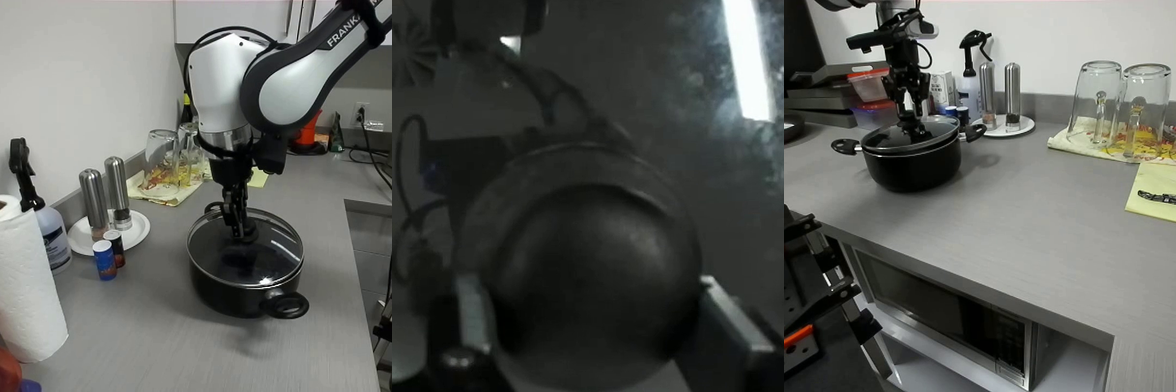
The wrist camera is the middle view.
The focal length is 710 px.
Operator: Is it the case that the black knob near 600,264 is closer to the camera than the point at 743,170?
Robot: Yes
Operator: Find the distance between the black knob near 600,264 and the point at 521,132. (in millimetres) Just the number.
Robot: 63
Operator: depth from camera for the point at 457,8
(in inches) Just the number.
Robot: 7.9
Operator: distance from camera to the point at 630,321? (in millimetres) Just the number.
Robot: 159
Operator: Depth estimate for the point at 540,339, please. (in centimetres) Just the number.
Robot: 15.7
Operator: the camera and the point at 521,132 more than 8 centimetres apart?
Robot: Yes
